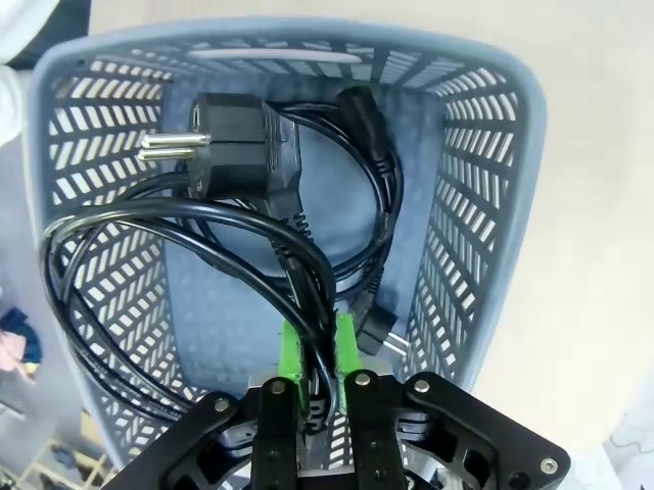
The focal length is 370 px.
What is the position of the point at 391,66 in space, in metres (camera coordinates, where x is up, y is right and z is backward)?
(0.086, 0.029, -0.158)

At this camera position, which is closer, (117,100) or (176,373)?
(117,100)

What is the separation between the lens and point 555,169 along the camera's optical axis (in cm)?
23.5

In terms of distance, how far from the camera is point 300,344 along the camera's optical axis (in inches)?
5.45

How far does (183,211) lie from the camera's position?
0.11 m

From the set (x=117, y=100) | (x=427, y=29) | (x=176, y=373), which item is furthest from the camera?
(x=176, y=373)

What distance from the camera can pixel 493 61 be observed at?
0.11 metres

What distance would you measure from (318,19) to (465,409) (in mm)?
132

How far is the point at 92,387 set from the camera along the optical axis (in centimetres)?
19.4

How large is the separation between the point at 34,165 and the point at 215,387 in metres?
0.27

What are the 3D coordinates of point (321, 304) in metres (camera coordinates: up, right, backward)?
(-0.021, -0.003, -0.144)

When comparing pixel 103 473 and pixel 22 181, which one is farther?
pixel 103 473

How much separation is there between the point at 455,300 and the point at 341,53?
13.3 cm

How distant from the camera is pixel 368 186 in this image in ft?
0.83

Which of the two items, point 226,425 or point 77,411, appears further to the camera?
point 77,411

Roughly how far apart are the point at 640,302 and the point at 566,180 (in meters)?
0.16

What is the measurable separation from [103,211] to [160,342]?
0.680ft

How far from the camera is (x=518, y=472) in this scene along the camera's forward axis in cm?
6.8

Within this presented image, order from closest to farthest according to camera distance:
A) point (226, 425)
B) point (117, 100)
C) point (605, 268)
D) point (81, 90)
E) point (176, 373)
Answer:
point (226, 425), point (81, 90), point (117, 100), point (605, 268), point (176, 373)

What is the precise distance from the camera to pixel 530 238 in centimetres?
25.7

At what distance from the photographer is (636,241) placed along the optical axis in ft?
0.81

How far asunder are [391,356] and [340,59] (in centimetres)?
22.0

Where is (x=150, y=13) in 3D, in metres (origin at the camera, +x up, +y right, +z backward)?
(0.180, -0.135, -0.217)
